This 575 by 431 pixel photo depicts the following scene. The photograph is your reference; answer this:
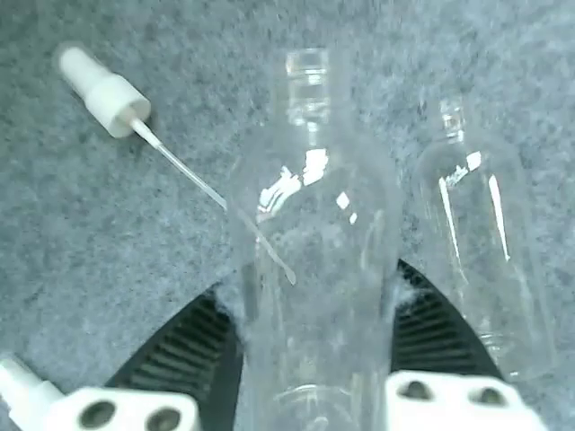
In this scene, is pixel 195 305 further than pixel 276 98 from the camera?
No

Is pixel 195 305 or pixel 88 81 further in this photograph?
pixel 88 81

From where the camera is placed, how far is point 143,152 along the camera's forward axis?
0.194 meters

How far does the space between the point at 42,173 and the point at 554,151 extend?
0.239 metres

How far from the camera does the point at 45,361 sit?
0.214m

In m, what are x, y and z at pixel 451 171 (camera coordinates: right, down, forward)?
(0.074, -0.020, 0.184)

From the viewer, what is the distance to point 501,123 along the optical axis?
7.04 inches

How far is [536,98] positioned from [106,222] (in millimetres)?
206

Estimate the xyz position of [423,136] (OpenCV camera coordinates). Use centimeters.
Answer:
(6.1, -3.5, 18.3)

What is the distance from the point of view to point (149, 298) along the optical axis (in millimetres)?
204

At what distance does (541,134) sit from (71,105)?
0.706ft

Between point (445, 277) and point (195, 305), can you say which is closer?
point (195, 305)

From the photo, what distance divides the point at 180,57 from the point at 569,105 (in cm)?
17.3

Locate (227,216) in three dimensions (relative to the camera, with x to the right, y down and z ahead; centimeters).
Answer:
(-2.9, 0.1, 19.5)

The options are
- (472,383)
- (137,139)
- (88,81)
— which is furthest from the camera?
(137,139)

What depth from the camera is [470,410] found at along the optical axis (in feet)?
0.236

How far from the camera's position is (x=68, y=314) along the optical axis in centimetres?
20.9

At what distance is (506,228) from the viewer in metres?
0.185

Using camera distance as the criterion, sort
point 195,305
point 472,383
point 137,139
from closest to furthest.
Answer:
1. point 472,383
2. point 195,305
3. point 137,139

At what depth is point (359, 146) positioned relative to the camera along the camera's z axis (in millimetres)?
178

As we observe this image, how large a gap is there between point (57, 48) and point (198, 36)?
0.223 feet

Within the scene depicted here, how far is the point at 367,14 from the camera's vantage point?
17.7cm
